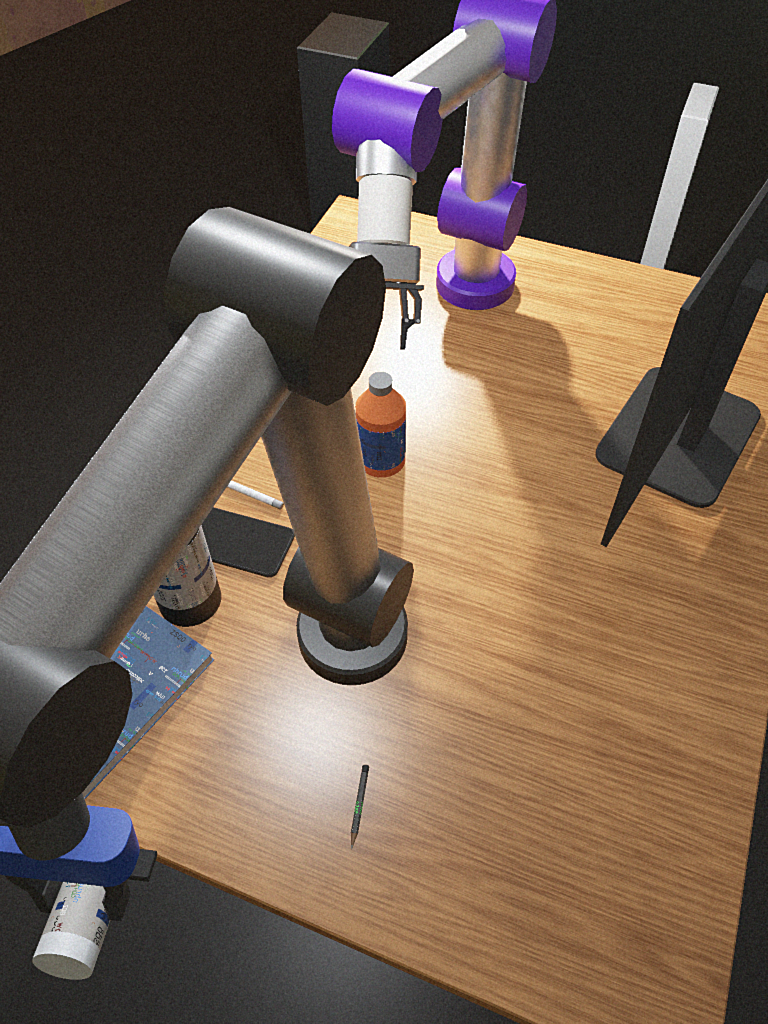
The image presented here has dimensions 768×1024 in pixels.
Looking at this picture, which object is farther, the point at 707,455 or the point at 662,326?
the point at 662,326

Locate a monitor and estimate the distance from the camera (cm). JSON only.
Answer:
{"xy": [695, 384], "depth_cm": 104.7}

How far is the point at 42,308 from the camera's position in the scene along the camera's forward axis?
2773 mm

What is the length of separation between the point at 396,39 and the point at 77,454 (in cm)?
261.5

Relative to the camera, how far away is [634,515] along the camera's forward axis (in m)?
1.118

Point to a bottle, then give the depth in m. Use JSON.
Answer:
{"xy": [382, 426], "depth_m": 1.079}

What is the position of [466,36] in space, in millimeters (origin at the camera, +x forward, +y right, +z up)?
(1053, 101, 582)

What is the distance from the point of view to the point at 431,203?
3.106 metres

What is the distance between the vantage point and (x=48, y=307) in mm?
2776

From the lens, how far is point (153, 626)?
3.295ft

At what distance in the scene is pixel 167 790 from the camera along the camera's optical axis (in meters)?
0.906

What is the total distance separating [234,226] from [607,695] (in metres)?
0.675

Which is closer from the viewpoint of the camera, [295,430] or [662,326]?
[295,430]

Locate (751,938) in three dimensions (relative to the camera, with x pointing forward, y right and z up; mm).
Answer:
(1648, 704, -817)

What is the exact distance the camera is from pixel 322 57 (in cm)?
247.4

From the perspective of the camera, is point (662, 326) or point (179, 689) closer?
point (179, 689)

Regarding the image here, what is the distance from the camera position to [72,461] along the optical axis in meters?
2.383

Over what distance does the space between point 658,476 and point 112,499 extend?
0.843 meters

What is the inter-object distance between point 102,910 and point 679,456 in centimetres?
88.8
